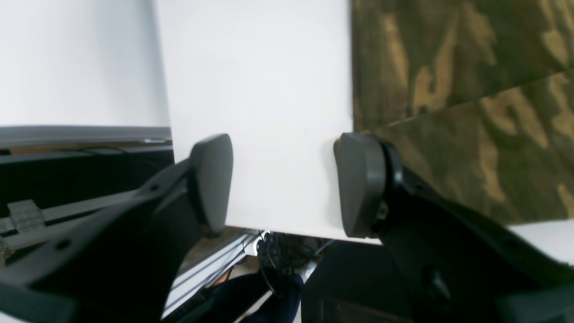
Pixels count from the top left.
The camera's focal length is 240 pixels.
From the lens, the surface at x=387, y=135 is about 20.1 cm away.
In camera coordinates, the surface at x=410, y=188 has a depth of 7.7 cm.
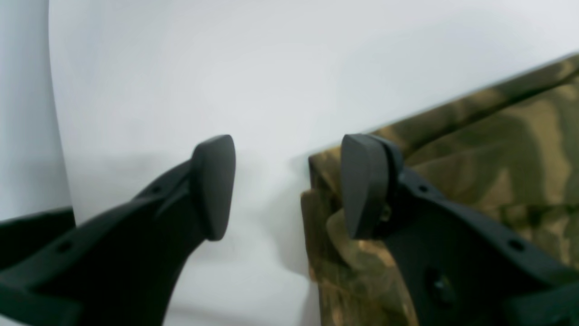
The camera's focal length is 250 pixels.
From the lens, the surface at x=238, y=55 is about 20.1 cm away.
In camera coordinates, the surface at x=120, y=98 has a depth of 24.2 cm.
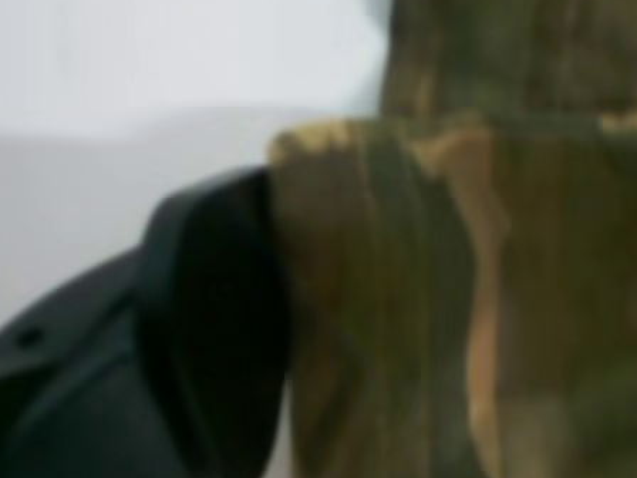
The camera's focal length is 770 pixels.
From the lens, the surface at x=56, y=86 is about 13.1 cm away.
In camera coordinates, the surface at x=132, y=350 has a depth of 8.5 cm.
